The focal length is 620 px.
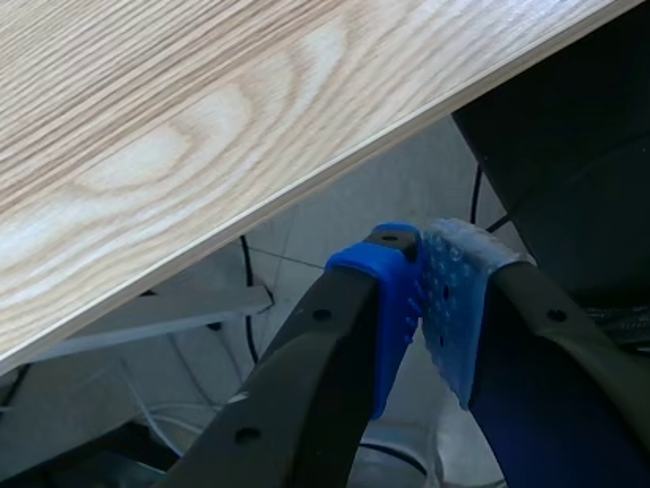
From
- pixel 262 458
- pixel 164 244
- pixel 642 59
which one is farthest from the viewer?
pixel 642 59

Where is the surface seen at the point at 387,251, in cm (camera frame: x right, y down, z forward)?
(1.1, 0.1, 11.1)

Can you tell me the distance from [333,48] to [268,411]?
0.400 ft

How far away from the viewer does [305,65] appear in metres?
0.171

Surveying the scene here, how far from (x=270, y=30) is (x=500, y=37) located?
6.4 cm

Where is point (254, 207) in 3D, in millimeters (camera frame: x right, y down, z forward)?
(-19, -10, 174)

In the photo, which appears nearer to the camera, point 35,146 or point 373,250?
point 373,250

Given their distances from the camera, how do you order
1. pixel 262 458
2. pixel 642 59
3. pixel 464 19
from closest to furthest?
pixel 262 458 < pixel 464 19 < pixel 642 59

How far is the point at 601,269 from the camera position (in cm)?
36.3

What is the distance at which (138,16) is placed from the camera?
184mm

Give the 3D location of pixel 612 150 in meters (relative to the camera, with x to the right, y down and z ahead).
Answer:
(0.169, -0.055, 0.351)

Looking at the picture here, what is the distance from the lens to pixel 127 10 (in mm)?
185

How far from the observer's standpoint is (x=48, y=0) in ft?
0.631

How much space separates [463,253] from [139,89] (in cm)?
12.0

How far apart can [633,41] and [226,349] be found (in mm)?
725

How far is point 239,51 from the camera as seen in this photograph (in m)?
0.176

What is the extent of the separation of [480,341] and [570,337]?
0.94 inches

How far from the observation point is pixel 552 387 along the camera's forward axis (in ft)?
0.266

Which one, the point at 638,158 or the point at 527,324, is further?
the point at 638,158

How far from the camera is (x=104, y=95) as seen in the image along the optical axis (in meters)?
0.187

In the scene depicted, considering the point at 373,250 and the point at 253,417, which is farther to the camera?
the point at 373,250

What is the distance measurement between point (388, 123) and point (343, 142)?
0.013 m

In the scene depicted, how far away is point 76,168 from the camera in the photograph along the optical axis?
19.0cm
